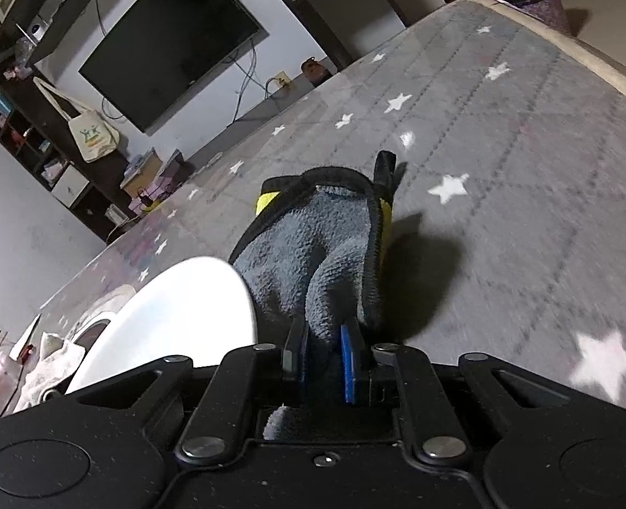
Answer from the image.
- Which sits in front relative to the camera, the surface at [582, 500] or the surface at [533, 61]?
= surface at [582, 500]
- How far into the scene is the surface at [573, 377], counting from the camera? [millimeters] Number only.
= 98
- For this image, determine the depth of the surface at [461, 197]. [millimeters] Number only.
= 181
